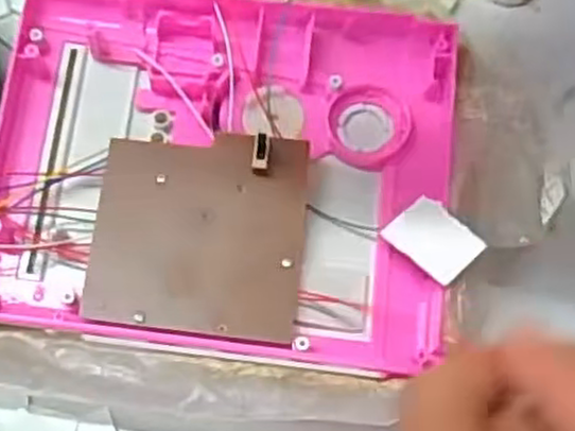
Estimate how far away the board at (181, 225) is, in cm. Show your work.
Endpoints: (91, 239), (305, 238)
True span ≈ 7.5 cm
Span in the image = √((305 − 91)² + (239 − 238)²) = 214 px
Focal length ≈ 770 px
Distance from the camera = focal length × true span / span in the image = 770 × 7.5 / 214 = 27.0 cm
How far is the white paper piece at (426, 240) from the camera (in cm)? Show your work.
Endpoints: (401, 212), (466, 269)
True span ≈ 2.9 cm
Span in the image = √((466 − 401)² + (269 − 212)²) = 86 px
Distance from the camera = focal length × true span / span in the image = 770 × 2.9 / 86 = 26.0 cm
